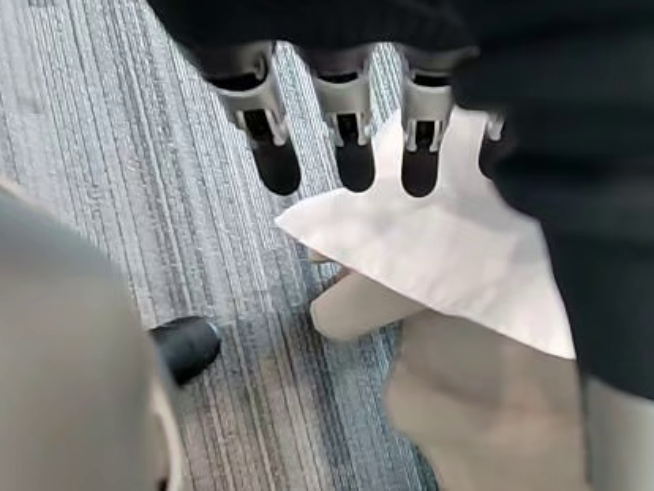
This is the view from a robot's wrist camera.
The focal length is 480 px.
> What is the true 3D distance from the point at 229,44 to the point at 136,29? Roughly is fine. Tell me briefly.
I'd say 64 cm.
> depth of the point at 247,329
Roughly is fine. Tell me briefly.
Depth: 61 cm.
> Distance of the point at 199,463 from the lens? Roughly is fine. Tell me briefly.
It's about 59 cm away.
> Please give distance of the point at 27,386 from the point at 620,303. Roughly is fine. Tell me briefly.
Approximately 19 cm.
